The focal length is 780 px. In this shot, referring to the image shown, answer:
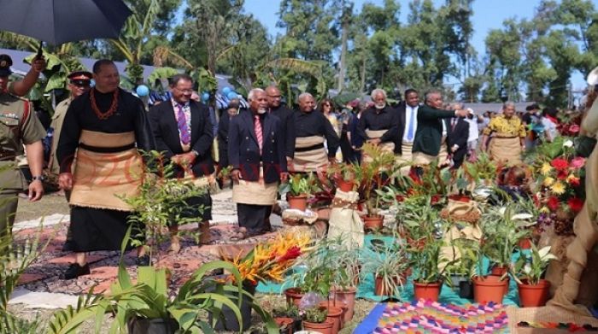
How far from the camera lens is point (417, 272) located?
612 cm

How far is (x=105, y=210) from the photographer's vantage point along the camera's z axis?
682 centimetres

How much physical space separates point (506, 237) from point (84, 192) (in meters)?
3.57

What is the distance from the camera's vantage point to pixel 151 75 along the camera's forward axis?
66.2 ft

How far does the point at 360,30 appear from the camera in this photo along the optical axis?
6838cm

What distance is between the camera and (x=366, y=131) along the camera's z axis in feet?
39.6

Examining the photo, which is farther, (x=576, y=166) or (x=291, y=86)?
(x=291, y=86)

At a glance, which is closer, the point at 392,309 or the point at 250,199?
the point at 392,309

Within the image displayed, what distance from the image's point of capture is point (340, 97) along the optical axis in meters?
27.4

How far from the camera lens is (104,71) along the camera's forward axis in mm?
6527

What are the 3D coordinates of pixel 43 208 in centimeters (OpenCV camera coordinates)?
(-390, 64, 1193)

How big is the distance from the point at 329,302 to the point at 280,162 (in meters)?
4.03

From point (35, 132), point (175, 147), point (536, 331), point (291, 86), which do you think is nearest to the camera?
point (536, 331)

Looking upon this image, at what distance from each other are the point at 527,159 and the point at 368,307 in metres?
7.89

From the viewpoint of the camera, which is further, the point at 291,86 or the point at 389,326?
the point at 291,86

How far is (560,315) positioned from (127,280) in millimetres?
3220

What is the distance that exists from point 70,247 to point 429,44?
185ft

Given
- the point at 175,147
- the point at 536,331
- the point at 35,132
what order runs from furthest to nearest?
the point at 175,147 → the point at 35,132 → the point at 536,331

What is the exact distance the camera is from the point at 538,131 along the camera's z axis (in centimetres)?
1762

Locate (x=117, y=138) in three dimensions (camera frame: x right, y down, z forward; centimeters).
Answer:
(-157, -24, 676)

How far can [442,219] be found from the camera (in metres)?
6.92

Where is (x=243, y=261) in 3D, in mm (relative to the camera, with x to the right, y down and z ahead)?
(-355, 612, 5051)

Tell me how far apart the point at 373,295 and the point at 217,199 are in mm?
7538
